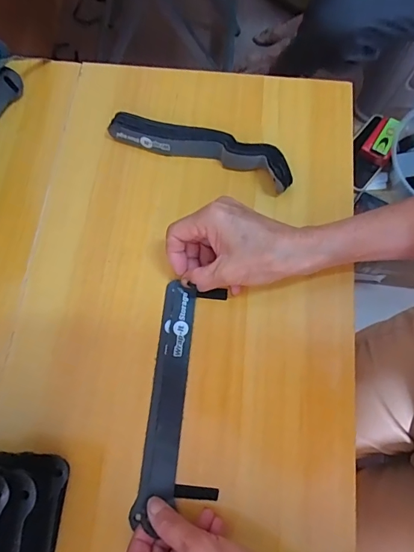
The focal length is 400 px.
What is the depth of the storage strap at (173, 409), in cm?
33.2
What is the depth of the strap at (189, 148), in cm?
39.5
